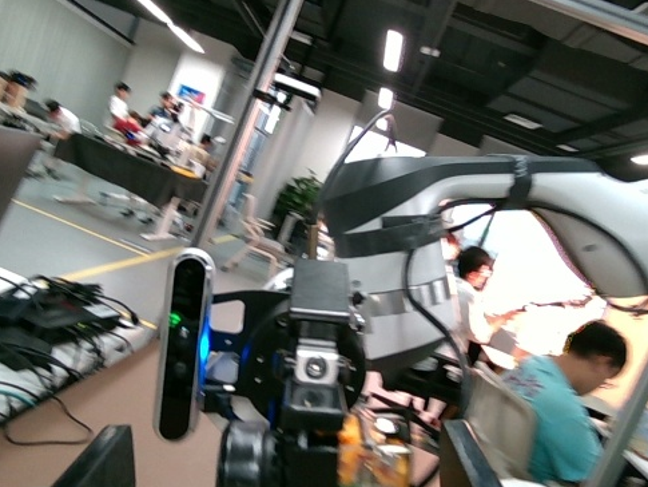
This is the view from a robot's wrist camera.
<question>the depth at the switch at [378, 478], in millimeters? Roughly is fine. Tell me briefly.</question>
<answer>The depth at the switch at [378, 478] is 302 mm.</answer>
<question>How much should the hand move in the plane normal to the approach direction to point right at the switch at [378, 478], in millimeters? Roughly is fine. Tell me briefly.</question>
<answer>You'd move 43 mm right and 91 mm down.</answer>
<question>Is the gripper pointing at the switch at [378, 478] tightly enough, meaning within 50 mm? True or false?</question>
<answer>False.</answer>
